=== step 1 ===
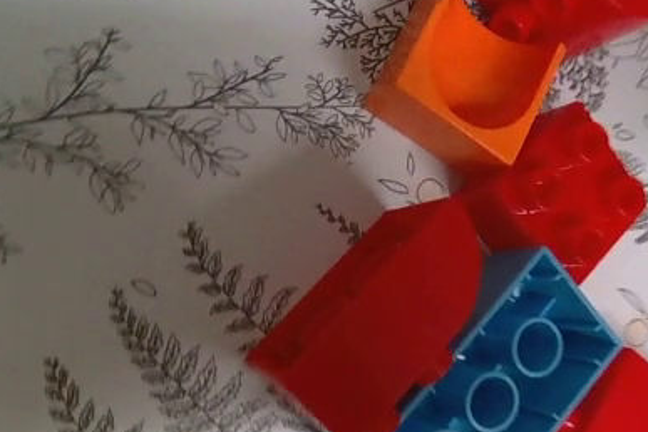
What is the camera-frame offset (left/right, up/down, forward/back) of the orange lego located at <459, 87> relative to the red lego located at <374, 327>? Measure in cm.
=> 1.9 right / 5.3 up / 2.8 forward
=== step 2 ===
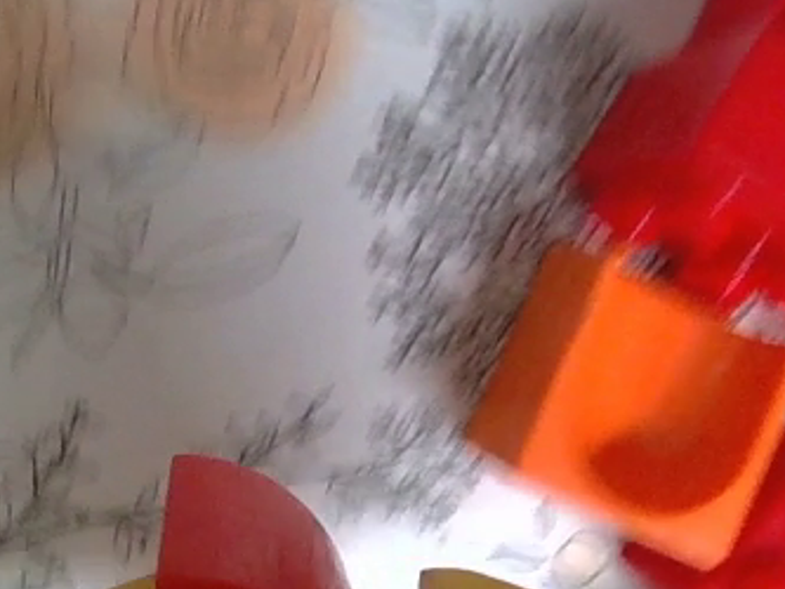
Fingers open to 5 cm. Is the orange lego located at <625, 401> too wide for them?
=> No
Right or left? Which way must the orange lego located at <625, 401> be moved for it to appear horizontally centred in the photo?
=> left
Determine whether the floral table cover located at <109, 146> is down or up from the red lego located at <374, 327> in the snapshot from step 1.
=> up
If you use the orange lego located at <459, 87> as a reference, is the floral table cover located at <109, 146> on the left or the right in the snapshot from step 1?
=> left
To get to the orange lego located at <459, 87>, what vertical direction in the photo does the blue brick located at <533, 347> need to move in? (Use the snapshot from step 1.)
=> up
